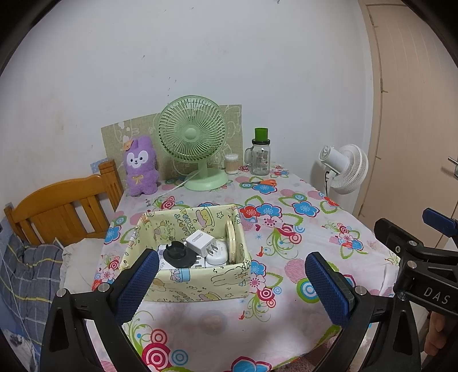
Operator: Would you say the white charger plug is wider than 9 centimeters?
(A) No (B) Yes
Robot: (A)
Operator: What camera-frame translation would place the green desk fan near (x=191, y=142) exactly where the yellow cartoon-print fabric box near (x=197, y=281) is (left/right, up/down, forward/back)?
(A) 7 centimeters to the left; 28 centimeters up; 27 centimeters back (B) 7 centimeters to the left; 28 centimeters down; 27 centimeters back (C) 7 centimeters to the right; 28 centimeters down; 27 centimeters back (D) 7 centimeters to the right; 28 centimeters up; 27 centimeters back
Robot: (C)
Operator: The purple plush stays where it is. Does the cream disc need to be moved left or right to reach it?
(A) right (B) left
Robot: (B)
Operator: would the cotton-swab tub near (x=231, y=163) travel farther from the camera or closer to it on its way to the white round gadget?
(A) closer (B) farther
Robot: (A)
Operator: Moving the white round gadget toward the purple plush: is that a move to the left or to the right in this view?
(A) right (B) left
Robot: (B)
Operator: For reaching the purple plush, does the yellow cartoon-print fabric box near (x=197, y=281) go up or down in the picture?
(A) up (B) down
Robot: (A)
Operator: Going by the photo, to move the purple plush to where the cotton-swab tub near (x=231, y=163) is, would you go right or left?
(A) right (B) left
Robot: (A)
